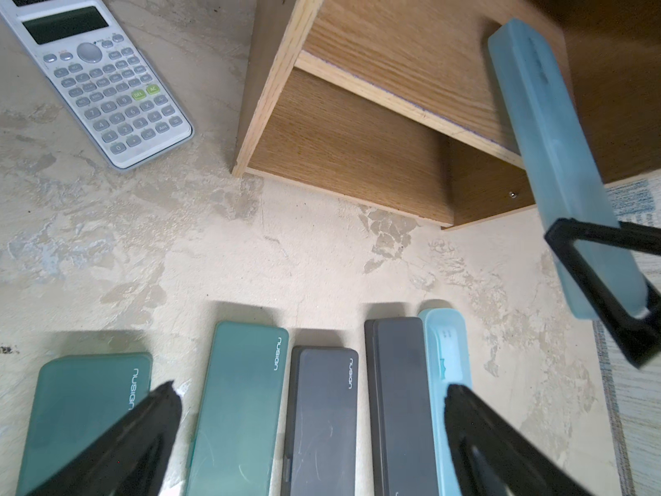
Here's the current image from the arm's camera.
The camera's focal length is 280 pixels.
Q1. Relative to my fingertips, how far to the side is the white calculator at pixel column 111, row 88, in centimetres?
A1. 18.2cm left

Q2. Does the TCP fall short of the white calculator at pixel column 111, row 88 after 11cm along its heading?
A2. yes

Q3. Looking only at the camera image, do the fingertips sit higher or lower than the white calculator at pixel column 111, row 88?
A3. lower

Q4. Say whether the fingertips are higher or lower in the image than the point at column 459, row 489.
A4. higher

